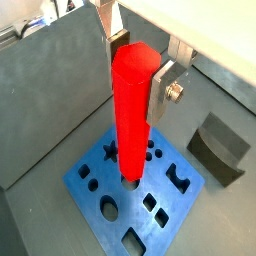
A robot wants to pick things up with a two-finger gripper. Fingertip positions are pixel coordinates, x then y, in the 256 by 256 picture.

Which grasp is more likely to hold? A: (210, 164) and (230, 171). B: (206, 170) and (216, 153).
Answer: B

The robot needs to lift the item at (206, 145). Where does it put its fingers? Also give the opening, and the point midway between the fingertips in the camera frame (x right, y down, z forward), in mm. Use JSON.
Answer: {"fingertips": [[209, 173], [220, 155]], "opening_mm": 51, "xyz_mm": [221, 65, 383]}

